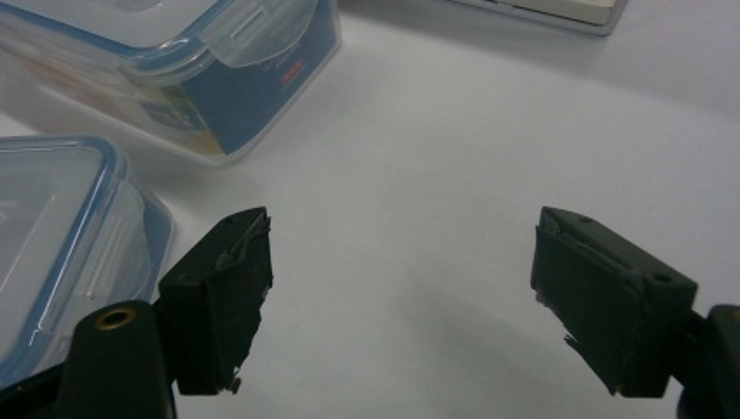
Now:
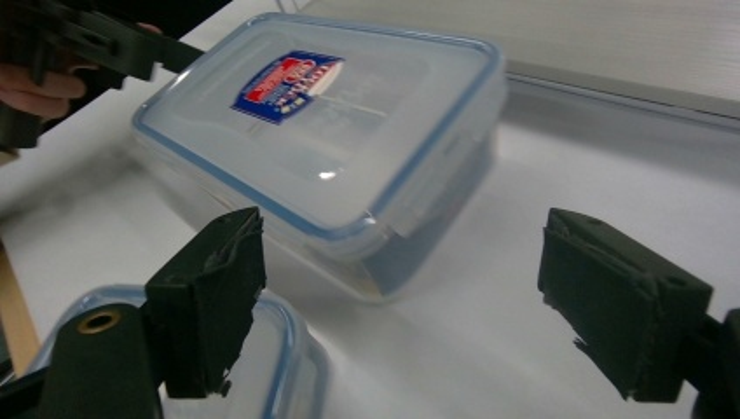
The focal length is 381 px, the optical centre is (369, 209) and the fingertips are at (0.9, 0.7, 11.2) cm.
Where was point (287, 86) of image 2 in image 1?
out of view
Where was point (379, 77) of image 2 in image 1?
out of view
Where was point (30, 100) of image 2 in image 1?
out of view
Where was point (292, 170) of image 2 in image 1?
[109, 7]
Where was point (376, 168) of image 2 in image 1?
[195, 0]
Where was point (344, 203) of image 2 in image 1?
[159, 29]
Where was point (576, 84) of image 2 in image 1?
out of view
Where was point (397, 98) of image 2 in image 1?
out of view
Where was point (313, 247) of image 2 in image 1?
[126, 69]
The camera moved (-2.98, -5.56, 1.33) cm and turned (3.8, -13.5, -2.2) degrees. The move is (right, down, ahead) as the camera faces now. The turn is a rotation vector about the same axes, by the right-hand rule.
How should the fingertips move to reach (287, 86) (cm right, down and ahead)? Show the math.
Same point in image 1: out of view, so can't triangulate
Depth by eye ≈ 19.5 cm
Right of the camera = (x − centre x) × depth ÷ focal length = (287 − 369) × 19.5 ÷ 381 = -4.2 cm
Down from the camera = (y − centre y) × depth ÷ focal length = (86 − 209) × 19.5 ÷ 381 = -6.3 cm
From the fingertips = (right, down, depth) − fingertips = (-4.2, -6.3, 19.5) − (0.9, 0.7, 11.2) = (-5.1, -7.0, 8.3) cm
Between the fingers? no
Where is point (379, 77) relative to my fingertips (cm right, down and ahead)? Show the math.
Same point in image 1: out of view, so can't triangulate
Depth by eye ≈ 17.7 cm
Right of the camera = (x − centre x) × depth ÷ focal length = (379 − 369) × 17.7 ÷ 381 = 0.5 cm
Down from the camera = (y − centre y) × depth ÷ focal length = (77 − 209) × 17.7 ÷ 381 = -6.1 cm
From the fingertips = (right, down, depth) − fingertips = (0.5, -6.1, 17.7) − (0.9, 0.7, 11.2) = (-0.4, -6.8, 6.5) cm
Between the fingers? no
